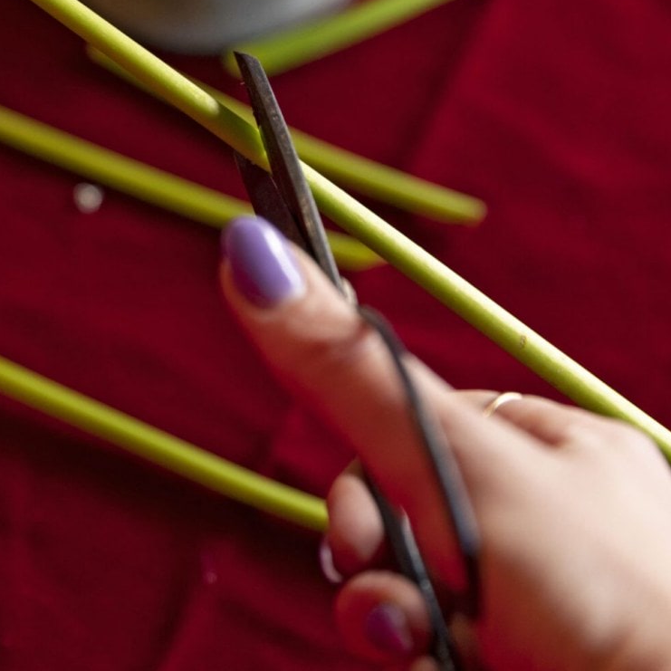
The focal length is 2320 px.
What distance separates the surface at (656, 319) from the camera? Answer in a sentence.
Answer:
In camera coordinates, the surface at (656, 319) has a depth of 54.6 cm.
what is distance of the scissor blade seen at (285, 164) to the camera
Answer in a sentence.
Answer:
The distance between the lens and the scissor blade seen at (285, 164) is 42.4 cm.
Which is further into the scene, the surface at (177, 462) or the surface at (606, 454)? Answer in a sentence.
Answer:
Looking at the surface at (177, 462) and the surface at (606, 454), the one further back is the surface at (177, 462).
What's the spatial distance between the surface at (177, 462) and the scissor blade seen at (285, 164)? Reply in plain English.
Answer:
Straight-line distance, the surface at (177, 462) to the scissor blade seen at (285, 164): 12.0 cm.
What's the length of the vector from the surface at (606, 454) to the surface at (29, 49)? Answer in a sentence.
Answer:
The surface at (606, 454) and the surface at (29, 49) are 22.7 cm apart.
depth of the surface at (29, 49)
Answer in a sentence.
Answer:
Looking through the camera, the surface at (29, 49) is about 58.6 cm away.
